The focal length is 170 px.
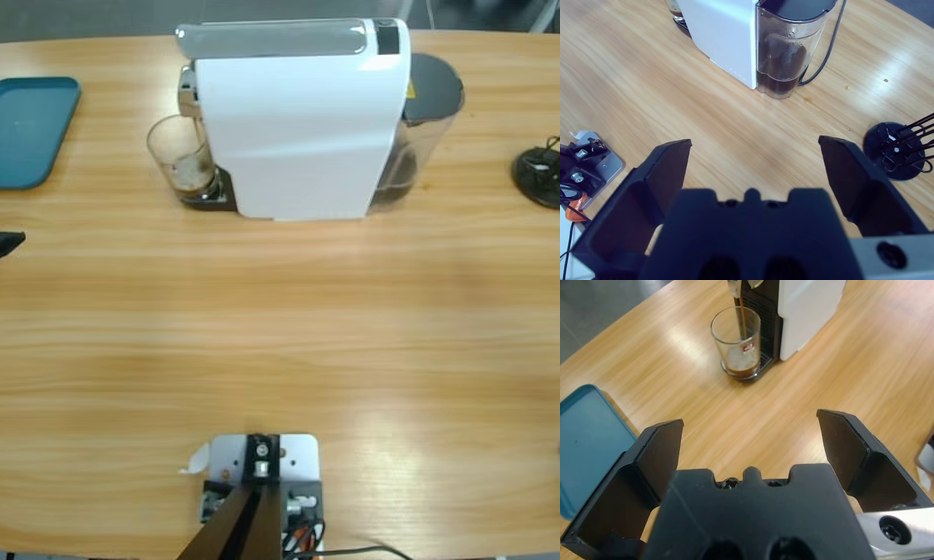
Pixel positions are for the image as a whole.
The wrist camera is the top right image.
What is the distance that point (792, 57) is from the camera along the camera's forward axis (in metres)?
0.249

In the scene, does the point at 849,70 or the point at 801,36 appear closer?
the point at 801,36

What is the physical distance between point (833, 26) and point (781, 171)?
36.8 cm

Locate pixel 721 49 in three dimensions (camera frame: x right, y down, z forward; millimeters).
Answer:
(-58, -185, 323)

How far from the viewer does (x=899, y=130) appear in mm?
320

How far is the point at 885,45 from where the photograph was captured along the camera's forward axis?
389mm

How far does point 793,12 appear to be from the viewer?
19.7cm

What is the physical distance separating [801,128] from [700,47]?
0.285 m

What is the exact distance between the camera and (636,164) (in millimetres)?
327

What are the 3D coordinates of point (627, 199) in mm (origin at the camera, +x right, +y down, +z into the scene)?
(-49, 21, 69)

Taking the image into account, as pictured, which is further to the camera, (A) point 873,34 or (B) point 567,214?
(A) point 873,34

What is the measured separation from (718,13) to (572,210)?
406 mm

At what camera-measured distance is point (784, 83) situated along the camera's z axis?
0.309 metres

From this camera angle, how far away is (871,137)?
0.325 m

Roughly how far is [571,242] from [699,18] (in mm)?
456

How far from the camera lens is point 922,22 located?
1.326 ft

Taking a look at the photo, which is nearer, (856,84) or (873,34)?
(856,84)

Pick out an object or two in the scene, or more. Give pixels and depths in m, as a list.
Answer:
- tank (785, 52): 0.242 m
